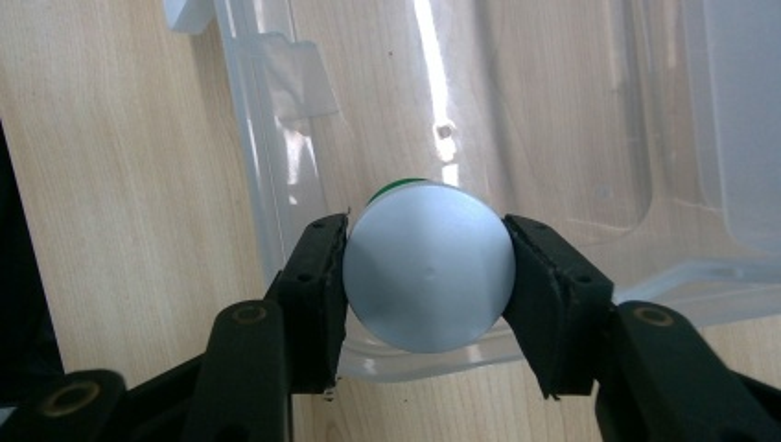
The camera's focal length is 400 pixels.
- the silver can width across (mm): 39
